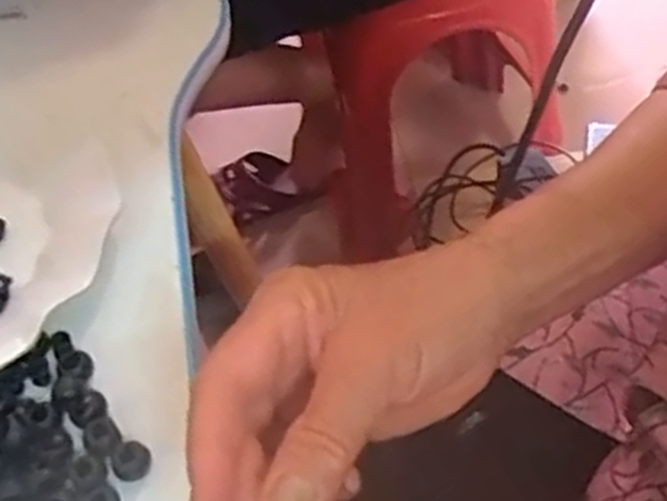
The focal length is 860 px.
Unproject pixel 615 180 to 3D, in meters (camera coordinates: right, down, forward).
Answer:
(0.122, -0.030, 0.362)

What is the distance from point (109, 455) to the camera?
0.374 m

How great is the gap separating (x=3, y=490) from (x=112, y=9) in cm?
32.5

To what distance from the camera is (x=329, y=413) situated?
0.290 m

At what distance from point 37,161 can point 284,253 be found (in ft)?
2.712

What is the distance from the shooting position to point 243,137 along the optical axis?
4.119 ft

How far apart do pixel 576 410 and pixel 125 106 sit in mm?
300

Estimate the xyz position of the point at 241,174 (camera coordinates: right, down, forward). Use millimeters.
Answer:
(-136, -116, 1297)

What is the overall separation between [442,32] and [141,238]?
0.618m

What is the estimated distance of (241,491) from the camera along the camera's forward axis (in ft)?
0.922

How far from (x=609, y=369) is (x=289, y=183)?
85.6 cm

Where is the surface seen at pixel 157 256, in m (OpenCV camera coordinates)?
(-0.086, 0.002, 0.434)

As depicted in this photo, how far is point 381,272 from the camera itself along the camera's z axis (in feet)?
1.024

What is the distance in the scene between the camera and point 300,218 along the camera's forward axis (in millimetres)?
1281

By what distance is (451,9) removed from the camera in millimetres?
939

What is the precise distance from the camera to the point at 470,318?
1.012ft

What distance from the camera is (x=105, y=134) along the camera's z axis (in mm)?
483
